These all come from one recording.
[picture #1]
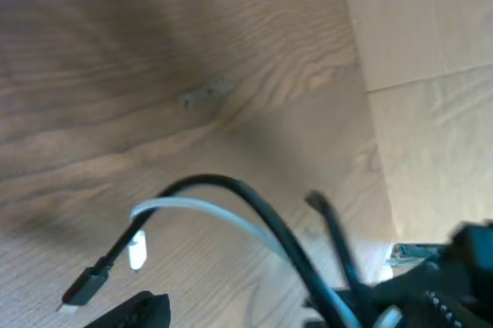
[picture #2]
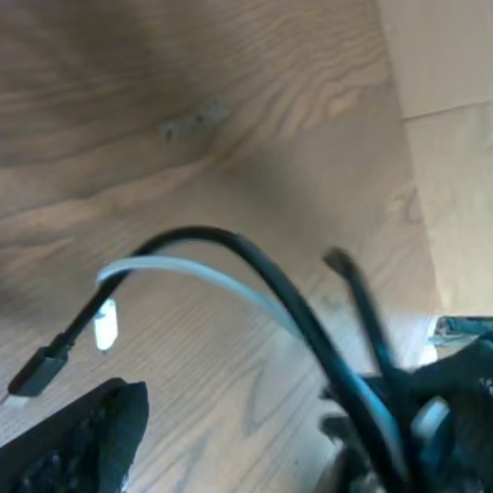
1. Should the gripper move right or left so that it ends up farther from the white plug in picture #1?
right
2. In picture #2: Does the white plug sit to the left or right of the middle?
left
